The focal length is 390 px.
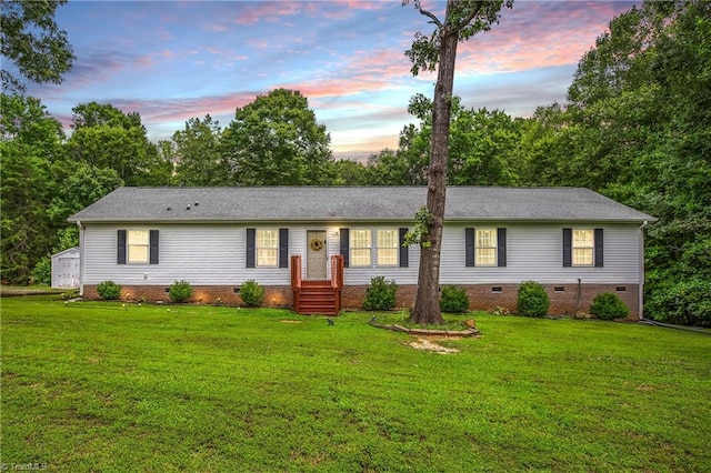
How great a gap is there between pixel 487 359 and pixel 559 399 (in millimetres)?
2044

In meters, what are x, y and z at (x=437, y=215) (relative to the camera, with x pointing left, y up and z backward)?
(-2.19, 0.55, -10.38)

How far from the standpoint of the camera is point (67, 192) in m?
24.9

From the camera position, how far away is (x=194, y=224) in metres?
14.1

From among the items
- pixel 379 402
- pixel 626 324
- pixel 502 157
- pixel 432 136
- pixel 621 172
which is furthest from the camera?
pixel 502 157

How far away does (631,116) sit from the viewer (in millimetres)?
19188

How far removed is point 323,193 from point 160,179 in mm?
23446

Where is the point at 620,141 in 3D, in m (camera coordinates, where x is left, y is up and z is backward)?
(-13.92, 4.99, -20.31)

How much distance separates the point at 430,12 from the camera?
10.2 meters

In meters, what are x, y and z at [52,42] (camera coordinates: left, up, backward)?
(8.54, 5.47, -10.91)

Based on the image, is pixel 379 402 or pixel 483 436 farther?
pixel 379 402

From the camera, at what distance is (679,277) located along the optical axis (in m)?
14.2

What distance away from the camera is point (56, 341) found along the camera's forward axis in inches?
288

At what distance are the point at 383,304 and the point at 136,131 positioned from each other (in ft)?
99.1

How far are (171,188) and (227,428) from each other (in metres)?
14.9

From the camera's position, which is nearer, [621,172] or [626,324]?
[626,324]

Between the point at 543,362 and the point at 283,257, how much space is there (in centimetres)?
941

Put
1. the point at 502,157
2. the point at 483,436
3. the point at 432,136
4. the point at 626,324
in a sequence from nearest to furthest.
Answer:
the point at 483,436 → the point at 432,136 → the point at 626,324 → the point at 502,157

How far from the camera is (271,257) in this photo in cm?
1428

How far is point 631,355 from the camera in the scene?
8.11m

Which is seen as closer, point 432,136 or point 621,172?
point 432,136

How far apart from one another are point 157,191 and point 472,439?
53.0 ft

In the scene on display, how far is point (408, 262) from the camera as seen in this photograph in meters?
14.4
